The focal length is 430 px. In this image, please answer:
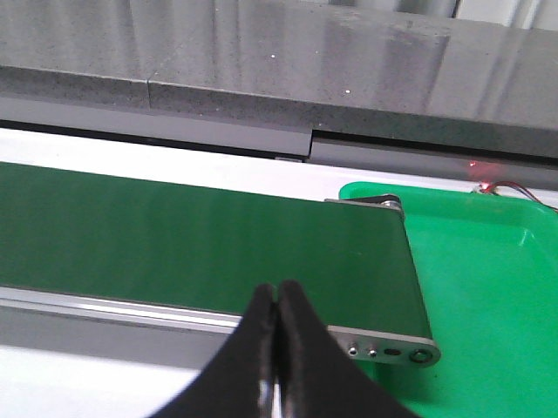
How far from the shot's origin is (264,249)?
0.364 meters

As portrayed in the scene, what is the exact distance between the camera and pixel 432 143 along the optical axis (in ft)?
1.908

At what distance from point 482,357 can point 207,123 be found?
42.7cm

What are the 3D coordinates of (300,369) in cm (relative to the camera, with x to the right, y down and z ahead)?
(0.4, 2.9, 7.3)

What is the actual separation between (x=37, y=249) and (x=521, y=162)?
594 millimetres

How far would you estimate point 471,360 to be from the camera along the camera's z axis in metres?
0.370

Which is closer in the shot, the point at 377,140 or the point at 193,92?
the point at 193,92

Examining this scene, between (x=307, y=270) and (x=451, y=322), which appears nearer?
(x=307, y=270)

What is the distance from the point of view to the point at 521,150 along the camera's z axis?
0.573m

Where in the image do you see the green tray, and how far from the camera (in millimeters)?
(488, 287), 446 millimeters

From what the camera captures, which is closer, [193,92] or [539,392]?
[539,392]

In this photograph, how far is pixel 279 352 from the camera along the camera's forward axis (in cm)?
9.1

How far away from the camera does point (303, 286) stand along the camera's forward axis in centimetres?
33.3

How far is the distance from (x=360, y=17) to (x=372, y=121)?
1.710 feet

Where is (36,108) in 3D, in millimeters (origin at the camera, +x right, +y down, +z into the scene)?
(-332, -125, 600)

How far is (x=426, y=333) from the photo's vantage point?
1.000ft

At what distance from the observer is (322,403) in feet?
0.206

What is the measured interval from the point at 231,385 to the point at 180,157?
55.8 centimetres
